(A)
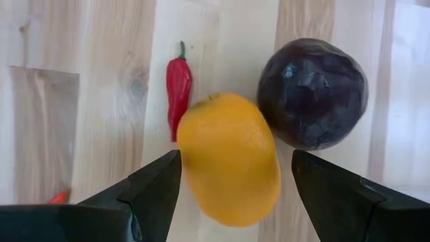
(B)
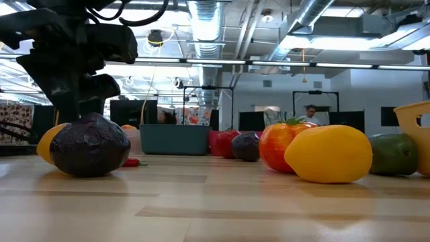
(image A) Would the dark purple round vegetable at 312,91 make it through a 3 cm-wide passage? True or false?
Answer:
False
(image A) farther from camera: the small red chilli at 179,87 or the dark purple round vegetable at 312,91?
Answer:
The small red chilli
